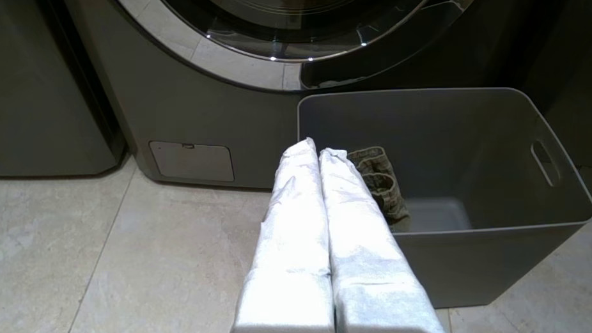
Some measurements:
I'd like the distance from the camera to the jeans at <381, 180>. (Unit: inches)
About 27.5 in.
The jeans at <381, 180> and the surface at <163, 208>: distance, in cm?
About 44.8 cm.
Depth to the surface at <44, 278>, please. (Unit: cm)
About 74.3 cm.
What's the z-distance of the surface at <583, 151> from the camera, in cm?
About 71.6 cm.
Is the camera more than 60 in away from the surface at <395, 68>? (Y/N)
N.
